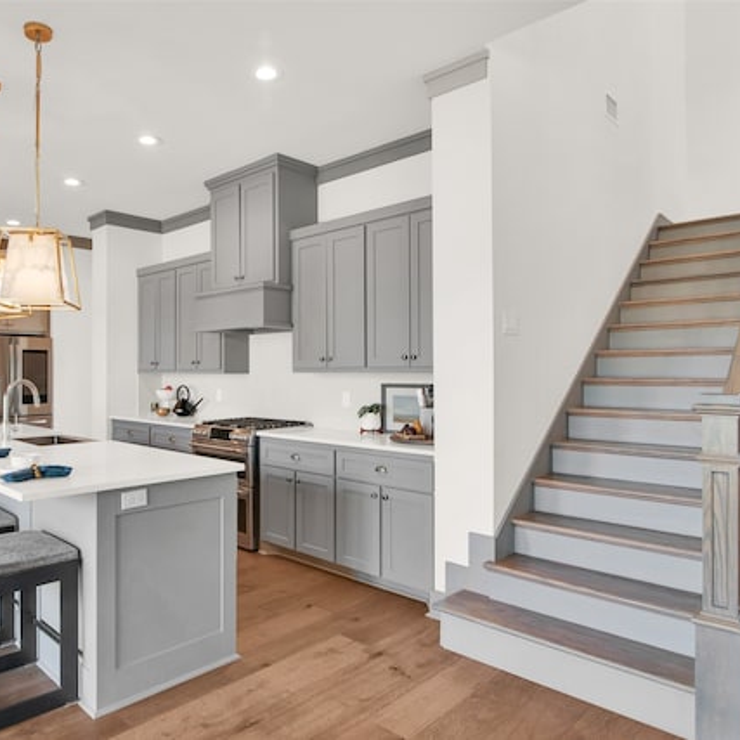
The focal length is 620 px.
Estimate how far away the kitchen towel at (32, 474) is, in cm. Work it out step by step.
Opposite edges: (0, 476), (72, 468)
True size ≈ 28.1 cm
Apparent size = √((72 - 0)² + (476 - 468)²) = 72 px
Depth = focal length × true size / apparent size = 620 × 28.1 / 72 = 242.0 cm
